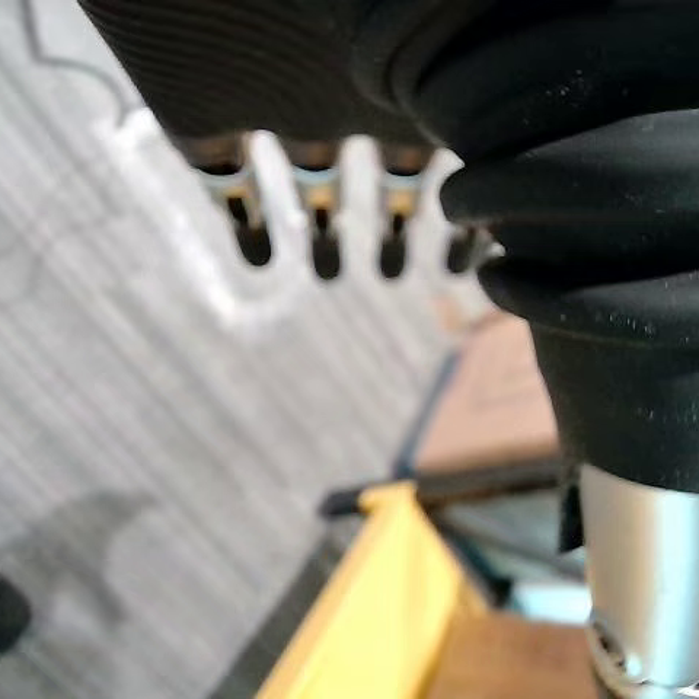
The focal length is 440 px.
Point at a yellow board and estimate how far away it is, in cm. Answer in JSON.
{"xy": [372, 637], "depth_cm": 48.9}
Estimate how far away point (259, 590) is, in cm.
63.3
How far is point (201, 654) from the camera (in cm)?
55.6
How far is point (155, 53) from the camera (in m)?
0.071
